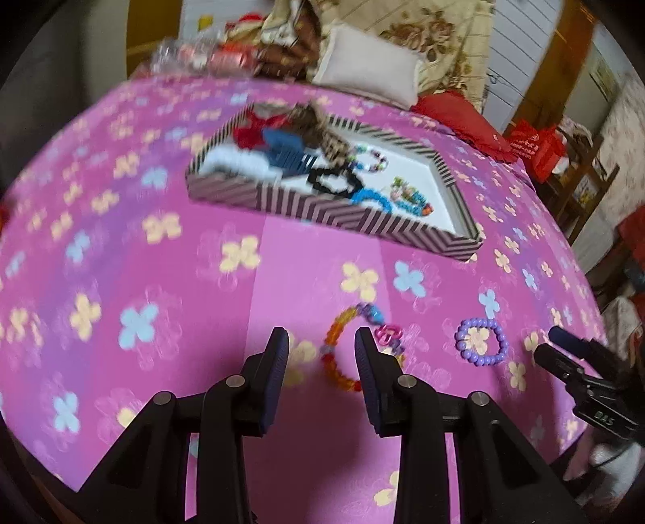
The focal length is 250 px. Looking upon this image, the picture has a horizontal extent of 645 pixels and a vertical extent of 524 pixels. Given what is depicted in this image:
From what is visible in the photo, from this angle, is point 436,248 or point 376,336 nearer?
point 376,336

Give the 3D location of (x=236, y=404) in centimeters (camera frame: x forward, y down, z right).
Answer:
(6.8, 4.3, -2.8)

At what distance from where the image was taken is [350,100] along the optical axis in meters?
0.528

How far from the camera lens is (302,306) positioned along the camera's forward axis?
193 mm

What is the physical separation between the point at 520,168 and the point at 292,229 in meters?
0.901

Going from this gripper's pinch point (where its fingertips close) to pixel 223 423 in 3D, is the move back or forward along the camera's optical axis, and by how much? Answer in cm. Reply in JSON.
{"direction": "back", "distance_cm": 7.3}

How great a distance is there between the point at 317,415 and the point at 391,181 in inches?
12.00

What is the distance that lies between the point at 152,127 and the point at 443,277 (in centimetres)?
51.4

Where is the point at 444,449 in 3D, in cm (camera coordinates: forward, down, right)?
(4.6, 4.6, 3.1)

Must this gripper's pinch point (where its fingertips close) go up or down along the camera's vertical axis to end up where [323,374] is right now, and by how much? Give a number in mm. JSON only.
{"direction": "down", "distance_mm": 39}

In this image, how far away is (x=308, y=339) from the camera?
0.178m

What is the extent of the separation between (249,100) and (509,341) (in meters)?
0.623

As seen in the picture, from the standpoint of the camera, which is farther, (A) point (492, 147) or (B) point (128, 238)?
(A) point (492, 147)

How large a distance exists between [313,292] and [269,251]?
0.178 feet

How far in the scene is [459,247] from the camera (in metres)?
0.248

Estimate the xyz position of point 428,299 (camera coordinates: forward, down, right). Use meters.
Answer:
(0.225, 0.027, 0.102)

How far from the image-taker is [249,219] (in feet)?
0.760

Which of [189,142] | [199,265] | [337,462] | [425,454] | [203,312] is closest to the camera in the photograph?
[425,454]

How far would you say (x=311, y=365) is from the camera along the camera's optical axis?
168mm

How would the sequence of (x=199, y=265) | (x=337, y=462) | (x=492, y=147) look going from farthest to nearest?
(x=492, y=147) → (x=199, y=265) → (x=337, y=462)

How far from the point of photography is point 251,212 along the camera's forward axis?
238 millimetres

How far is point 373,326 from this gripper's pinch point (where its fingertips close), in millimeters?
79

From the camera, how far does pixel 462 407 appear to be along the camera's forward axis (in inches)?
2.57

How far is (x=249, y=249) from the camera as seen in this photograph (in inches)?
8.34

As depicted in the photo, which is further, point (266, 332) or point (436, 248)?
point (436, 248)

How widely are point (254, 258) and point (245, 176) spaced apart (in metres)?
0.091

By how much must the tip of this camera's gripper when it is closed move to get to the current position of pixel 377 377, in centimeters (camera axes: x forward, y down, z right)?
(-4.7, 0.4, 2.0)
